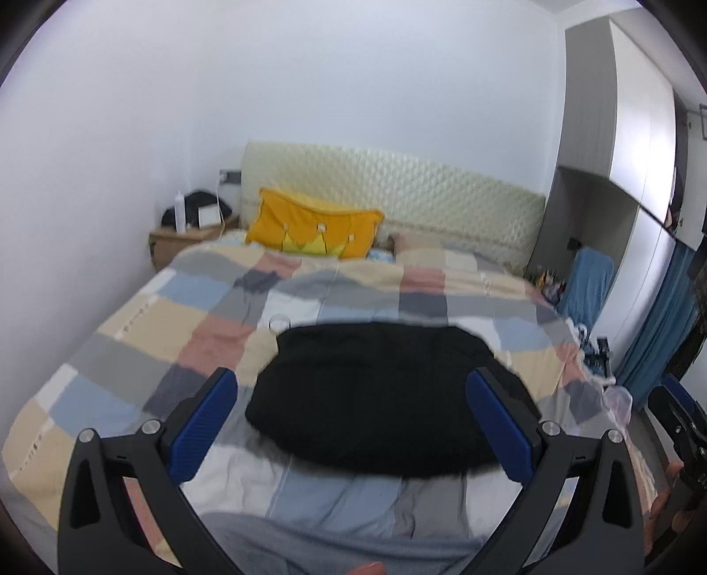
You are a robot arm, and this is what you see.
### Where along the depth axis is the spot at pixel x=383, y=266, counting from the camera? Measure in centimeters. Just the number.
104.9

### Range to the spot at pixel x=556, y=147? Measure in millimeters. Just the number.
1087

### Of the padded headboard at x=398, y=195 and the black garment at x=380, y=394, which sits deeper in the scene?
padded headboard

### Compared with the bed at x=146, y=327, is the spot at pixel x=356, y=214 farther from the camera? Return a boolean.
True

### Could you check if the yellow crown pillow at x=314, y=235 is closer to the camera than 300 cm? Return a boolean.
True

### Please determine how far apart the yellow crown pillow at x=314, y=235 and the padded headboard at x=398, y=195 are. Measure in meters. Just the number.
0.481

